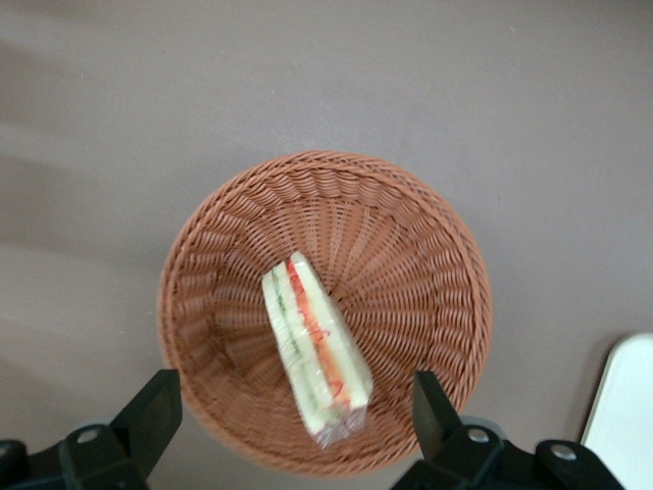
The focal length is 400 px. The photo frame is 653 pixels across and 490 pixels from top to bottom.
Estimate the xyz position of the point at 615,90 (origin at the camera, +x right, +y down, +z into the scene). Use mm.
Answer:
(275, -154, 378)

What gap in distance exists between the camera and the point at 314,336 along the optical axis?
0.311 m

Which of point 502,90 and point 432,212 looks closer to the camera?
point 432,212

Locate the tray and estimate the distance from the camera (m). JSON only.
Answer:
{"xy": [629, 409], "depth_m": 0.406}

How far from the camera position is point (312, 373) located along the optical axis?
0.968 ft

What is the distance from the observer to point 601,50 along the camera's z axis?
37.5 centimetres

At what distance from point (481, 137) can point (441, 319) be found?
0.181 meters

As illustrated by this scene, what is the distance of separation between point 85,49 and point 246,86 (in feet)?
0.516

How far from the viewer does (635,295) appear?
398 mm

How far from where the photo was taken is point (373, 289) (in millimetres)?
383

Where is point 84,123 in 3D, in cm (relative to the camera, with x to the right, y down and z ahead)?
(-23.9, -12.4, 38.2)

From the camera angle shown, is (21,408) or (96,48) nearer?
(96,48)

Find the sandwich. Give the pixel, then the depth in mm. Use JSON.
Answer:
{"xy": [313, 357], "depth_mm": 301}

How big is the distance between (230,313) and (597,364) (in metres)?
0.379

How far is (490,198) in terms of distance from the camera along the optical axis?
0.389m

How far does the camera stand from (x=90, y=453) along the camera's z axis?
0.318 feet

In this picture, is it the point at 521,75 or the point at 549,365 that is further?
the point at 549,365

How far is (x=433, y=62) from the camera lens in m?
0.376

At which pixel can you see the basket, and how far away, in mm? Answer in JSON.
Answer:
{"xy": [429, 265], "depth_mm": 382}

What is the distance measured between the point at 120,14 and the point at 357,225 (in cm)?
30.0
